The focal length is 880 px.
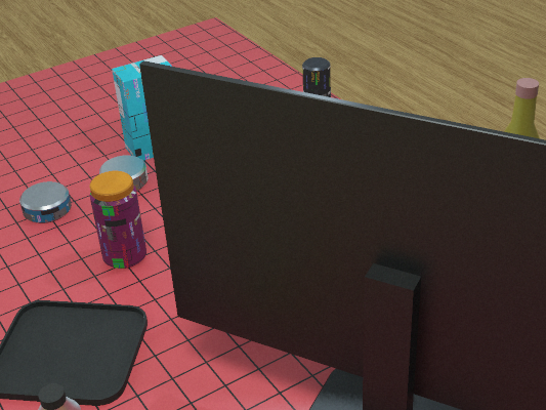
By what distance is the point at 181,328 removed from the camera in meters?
1.302

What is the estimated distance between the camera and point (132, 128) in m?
1.630

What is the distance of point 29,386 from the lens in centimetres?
121.8

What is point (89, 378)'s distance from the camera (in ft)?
4.021

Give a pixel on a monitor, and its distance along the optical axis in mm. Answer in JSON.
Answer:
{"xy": [424, 276], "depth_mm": 946}

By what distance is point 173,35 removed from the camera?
212.5cm

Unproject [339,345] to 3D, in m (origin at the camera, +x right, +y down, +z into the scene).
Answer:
(0.080, 0.170, 1.069)

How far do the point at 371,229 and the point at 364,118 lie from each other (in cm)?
13.4

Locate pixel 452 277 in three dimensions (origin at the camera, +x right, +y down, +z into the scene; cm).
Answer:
(18.8, 7.6, 92.9)

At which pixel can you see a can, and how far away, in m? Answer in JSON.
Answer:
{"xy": [45, 202], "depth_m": 1.521}

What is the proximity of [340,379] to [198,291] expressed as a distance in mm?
232

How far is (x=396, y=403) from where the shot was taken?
1.038 metres

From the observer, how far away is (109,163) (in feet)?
5.288

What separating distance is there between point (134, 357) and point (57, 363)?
0.360ft

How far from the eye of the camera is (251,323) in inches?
44.17

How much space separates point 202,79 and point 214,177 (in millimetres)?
125

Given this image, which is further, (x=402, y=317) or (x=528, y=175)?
(x=402, y=317)

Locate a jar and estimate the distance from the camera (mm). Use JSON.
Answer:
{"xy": [118, 219], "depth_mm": 1358}
